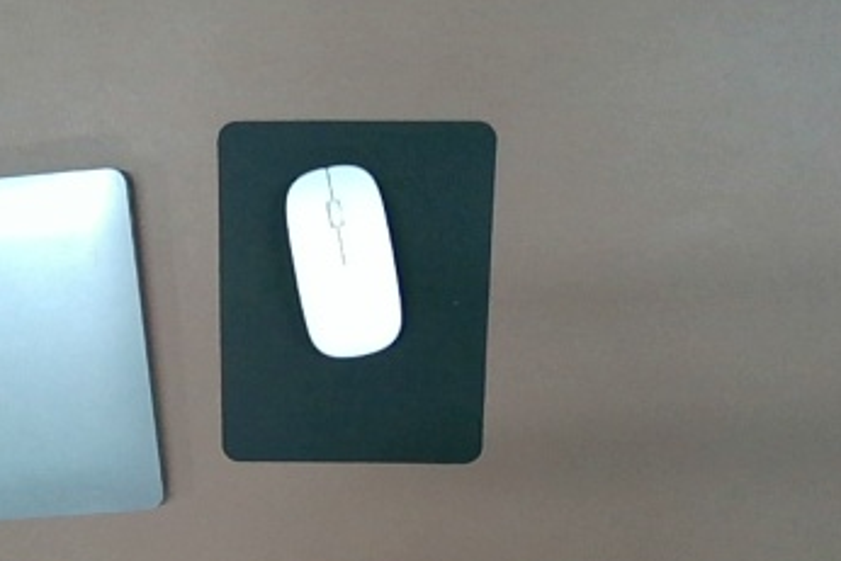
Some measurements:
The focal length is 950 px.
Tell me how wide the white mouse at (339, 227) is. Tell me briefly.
About 57mm across.
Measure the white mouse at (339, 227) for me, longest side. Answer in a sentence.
I'd say 109mm.
